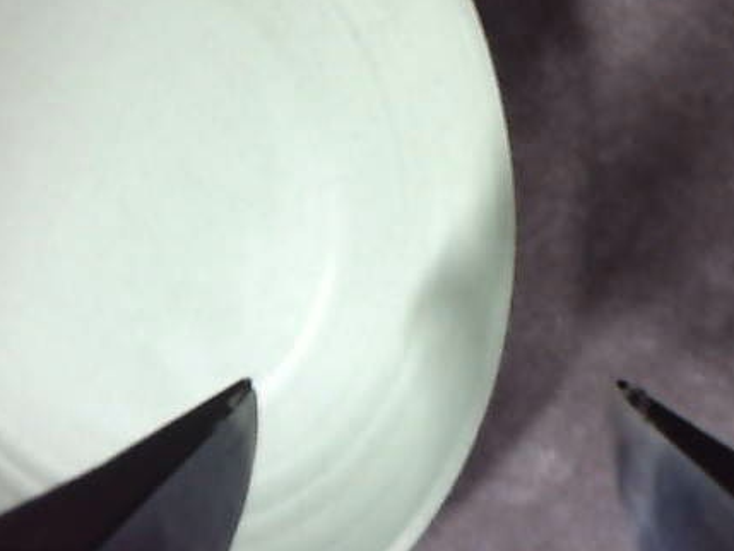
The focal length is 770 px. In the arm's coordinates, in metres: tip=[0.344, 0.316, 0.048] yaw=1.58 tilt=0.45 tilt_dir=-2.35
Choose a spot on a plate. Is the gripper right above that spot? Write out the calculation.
Plate: at (197, 141)
Going straight down, the gripper lands at: (460, 387)
Gap right in the picture ≈ -0.067 m
Gap up in the picture ≈ 0.048 m
Picture right, in the arm's axes = (cos(yaw), sin(yaw)) = (cos(1.58), sin(1.58)) = (-0.009, 1.000)
Picture up, in the arm's axes = (-sin(yaw), cos(yaw)) = (-1.000, -0.009)
Move = gap right × picture right + gap up × picture up = -0.067 × (-0.009, 1.000) + 0.048 × (-1.000, -0.009) = (-0.047, -0.067) m
New position = tip + move = (0.344, 0.316) + (-0.047, -0.067) = (0.297, 0.249) m
Distance to move = √((-0.047)² + (-0.067)²) = 0.082 m
Lined up (within 0.02 m)? 0.082 ≥ 0.02, so no
